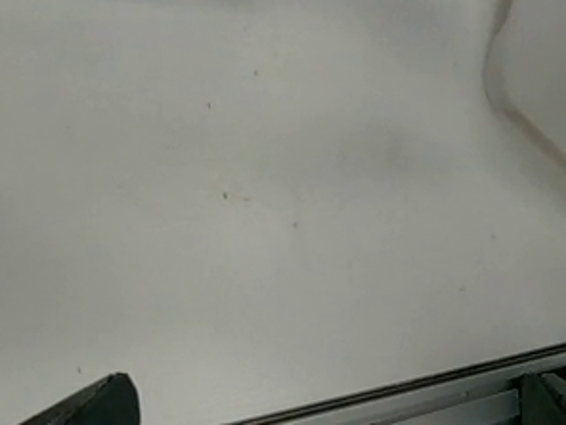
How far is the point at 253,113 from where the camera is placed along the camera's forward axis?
1.451ft

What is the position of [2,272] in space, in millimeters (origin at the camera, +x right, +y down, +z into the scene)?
(-124, 27, 346)

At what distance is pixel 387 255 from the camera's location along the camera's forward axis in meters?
0.496

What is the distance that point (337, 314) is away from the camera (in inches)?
18.26

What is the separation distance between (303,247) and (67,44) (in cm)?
16.8

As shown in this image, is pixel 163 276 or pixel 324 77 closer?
pixel 163 276

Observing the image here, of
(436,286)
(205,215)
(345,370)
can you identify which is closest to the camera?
(205,215)

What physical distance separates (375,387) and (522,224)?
20.6 cm

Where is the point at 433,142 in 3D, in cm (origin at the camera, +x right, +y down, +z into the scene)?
(10.7, -4.9, 53.6)

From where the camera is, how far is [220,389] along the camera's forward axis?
40.6 centimetres

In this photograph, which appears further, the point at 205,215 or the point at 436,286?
the point at 436,286

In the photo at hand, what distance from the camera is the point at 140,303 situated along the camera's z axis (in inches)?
15.12

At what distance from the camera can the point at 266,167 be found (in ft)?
1.455

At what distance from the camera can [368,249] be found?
0.485 m

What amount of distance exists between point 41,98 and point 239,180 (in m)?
0.113

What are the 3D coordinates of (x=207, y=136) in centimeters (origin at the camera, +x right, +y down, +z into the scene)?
(-4.0, -4.0, 42.1)

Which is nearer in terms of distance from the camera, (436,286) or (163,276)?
(163,276)

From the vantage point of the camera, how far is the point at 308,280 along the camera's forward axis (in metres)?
0.453

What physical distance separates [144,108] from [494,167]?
0.967ft

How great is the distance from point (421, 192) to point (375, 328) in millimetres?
104

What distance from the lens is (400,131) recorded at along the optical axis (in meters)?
0.517

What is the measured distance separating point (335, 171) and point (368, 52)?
0.087 m

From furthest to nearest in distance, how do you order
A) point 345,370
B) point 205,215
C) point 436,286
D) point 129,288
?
point 436,286 > point 345,370 > point 205,215 > point 129,288
